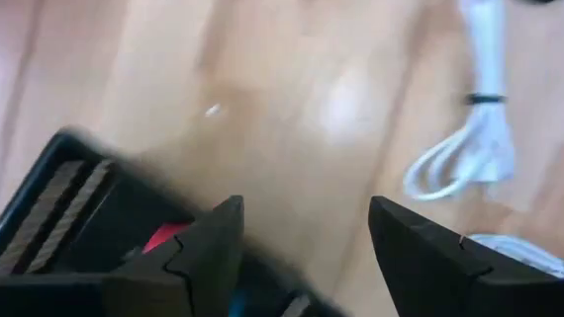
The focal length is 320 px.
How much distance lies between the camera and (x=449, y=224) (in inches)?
8.29

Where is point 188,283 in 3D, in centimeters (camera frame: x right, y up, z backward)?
(-1.7, -2.3, -5.7)

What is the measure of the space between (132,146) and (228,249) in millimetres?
150

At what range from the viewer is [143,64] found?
20.2 cm

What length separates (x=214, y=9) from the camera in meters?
0.201

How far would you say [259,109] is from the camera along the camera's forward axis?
0.672 feet

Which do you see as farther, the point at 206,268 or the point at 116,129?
the point at 116,129

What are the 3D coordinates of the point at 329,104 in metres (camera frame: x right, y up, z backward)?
(0.031, 0.035, -0.206)

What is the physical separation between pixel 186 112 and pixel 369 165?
122mm

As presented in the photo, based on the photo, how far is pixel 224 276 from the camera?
0.265 ft

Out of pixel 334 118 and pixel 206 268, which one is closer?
pixel 206 268

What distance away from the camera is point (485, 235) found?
0.693 ft

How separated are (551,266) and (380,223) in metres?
0.195

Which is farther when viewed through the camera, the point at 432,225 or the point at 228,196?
the point at 228,196

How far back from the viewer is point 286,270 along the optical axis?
0.688 feet

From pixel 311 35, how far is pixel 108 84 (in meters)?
0.133

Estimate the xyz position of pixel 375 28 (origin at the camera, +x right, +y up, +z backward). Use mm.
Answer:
(60, 83, -204)

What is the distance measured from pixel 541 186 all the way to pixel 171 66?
0.830 ft

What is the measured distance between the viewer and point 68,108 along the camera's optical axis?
0.202m

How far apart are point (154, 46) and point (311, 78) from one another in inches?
3.99

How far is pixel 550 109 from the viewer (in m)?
0.208
